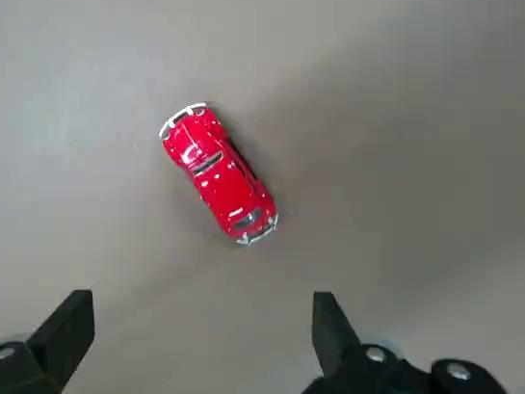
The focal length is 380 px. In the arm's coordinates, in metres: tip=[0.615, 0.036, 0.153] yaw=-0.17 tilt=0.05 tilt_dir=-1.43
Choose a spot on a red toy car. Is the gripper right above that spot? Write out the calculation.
Red toy car: pixel (196, 142)
Spot straight below the gripper: (213, 215)
Offset right in the image: about -0.011 m
Offset up in the image: about 0.054 m
Image right, in the arm's axes = (cos(yaw), sin(yaw)) = (cos(-0.17), sin(-0.17)) = (0.986, -0.169)
Image up, in the arm's axes = (-sin(yaw), cos(yaw)) = (0.169, 0.986)
Move = offset right * image right + offset up * image up = -0.011 * (0.986, -0.169) + 0.054 * (0.169, 0.986) = (-0.002, 0.055) m
Goal = tip + move = (0.615, 0.036) + (-0.002, 0.055) = (0.613, 0.091) m
Length of the move = sqrt((-0.002)^2 + 0.055^2) = 0.055 m
Lined up (within 0.02 m)? 0.055 >= 0.02, so no
